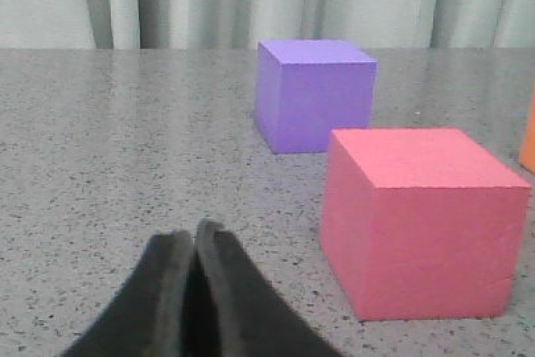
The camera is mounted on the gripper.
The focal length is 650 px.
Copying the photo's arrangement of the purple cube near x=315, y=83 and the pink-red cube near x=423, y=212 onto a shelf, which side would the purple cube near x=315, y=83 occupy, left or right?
Left
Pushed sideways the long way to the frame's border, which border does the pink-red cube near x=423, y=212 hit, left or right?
Left
